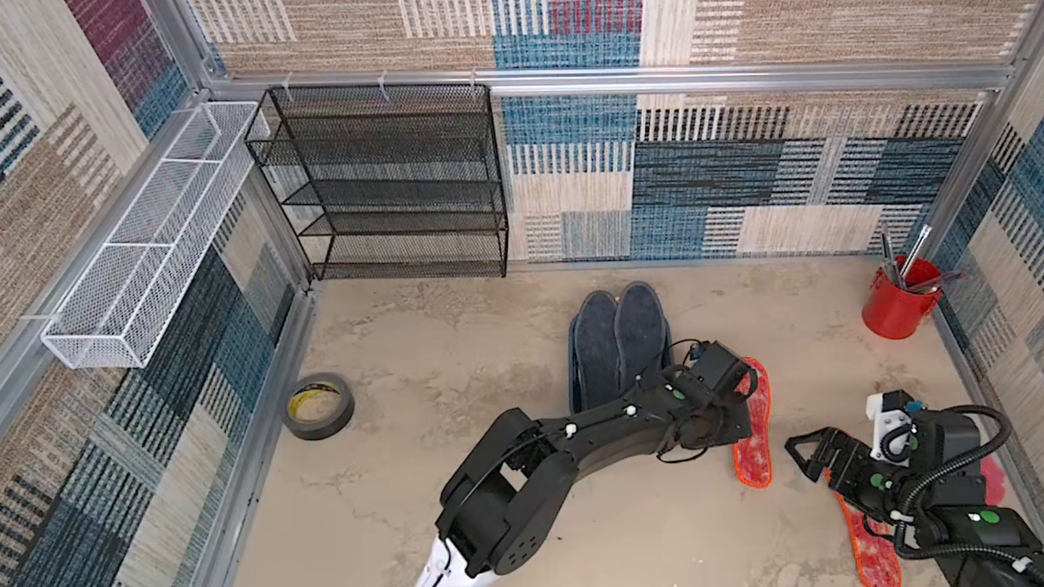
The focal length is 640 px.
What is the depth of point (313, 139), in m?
1.040
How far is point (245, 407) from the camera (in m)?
1.070
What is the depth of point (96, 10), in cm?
75.7
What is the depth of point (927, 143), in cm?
108.2
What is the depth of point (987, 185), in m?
1.065
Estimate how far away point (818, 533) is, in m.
0.899
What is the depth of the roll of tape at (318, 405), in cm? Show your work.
Actual size ≈ 11.9 cm
Edge pixels: (280, 405), (356, 405)
Size in pixels = 356 - 280 = 76 px
Distance from the camera = focal length · actual size / size in pixels = 640 · 11.9 / 76 = 100.2 cm
